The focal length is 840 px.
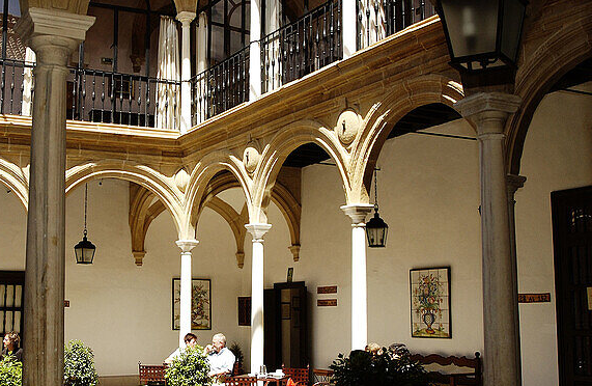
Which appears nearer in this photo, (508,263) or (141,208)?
(508,263)

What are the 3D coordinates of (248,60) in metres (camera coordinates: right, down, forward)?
(-0.78, -2.15, 13.65)

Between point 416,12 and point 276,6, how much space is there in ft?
10.6

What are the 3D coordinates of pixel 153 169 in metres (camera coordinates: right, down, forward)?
(-2.57, -0.42, 15.00)

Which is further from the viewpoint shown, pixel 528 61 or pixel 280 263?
pixel 280 263

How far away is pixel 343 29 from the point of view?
438 inches

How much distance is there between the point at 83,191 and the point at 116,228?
1.09 meters

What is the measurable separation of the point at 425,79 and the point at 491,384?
517 cm

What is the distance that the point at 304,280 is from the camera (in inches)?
671

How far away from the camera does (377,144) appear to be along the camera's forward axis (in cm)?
1070

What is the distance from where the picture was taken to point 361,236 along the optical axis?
10889 mm

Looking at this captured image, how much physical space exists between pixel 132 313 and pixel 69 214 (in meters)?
2.47

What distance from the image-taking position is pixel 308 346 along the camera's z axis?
16583mm

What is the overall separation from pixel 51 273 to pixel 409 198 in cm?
1045

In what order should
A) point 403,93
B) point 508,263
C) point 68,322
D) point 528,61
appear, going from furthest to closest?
1. point 68,322
2. point 403,93
3. point 528,61
4. point 508,263

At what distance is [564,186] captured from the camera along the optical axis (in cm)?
1142

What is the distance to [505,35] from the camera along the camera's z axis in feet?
14.2

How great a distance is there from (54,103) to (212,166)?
32.1 ft

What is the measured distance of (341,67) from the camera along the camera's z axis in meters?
10.8

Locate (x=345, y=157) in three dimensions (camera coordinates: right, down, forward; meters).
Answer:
(0.64, -0.47, 11.04)

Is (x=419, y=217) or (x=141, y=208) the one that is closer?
(x=419, y=217)

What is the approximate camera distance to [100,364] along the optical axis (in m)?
17.1

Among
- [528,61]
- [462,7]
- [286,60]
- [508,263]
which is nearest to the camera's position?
[462,7]
